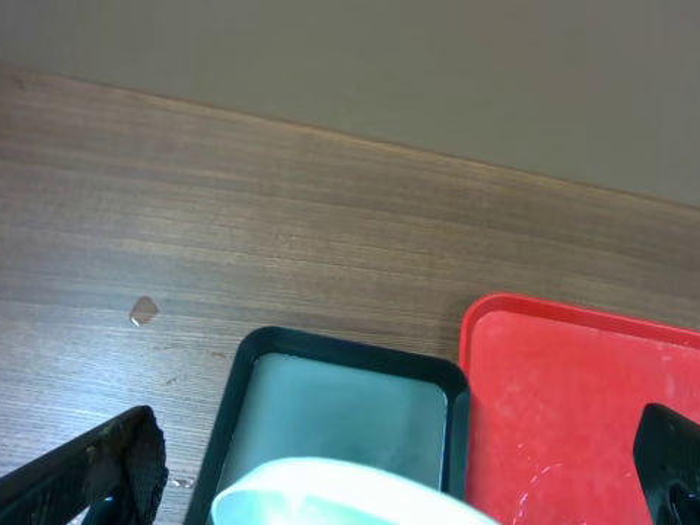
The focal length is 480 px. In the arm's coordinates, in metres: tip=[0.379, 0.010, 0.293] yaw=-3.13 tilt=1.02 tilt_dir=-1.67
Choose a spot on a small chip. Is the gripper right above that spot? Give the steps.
Small chip: pixel (145, 309)
Spot straight below the gripper: (355, 484)
Error right in the picture: about -0.171 m
Error up in the picture: about 0.159 m
Picture right, in the arm's axes = (cos(yaw), sin(yaw)) = (cos(-3.13), sin(-3.13)) = (-1.000, -0.012)
Picture up, in the arm's axes = (-sin(yaw), cos(yaw)) = (0.012, -1.000)
Move = error right * picture right + error up * picture up = -0.171 * (-1.000, -0.012) + 0.159 * (0.012, -1.000) = (0.173, -0.157) m
Goal = tip + move = (0.379, 0.010) + (0.173, -0.157) = (0.552, -0.147) m
Length of the move = sqrt(0.173^2 + (-0.157)^2) = 0.234 m
Lined up (within 0.02 m)? 0.234 >= 0.02, so no
